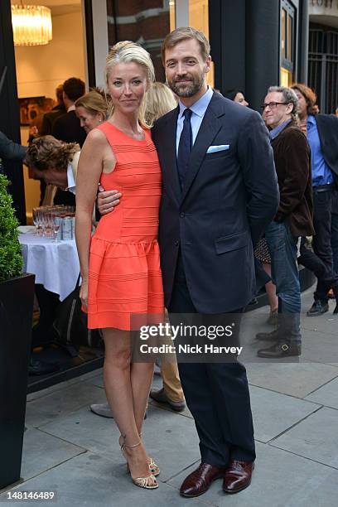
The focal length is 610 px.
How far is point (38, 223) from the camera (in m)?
4.434
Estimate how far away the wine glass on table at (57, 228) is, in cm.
431.4
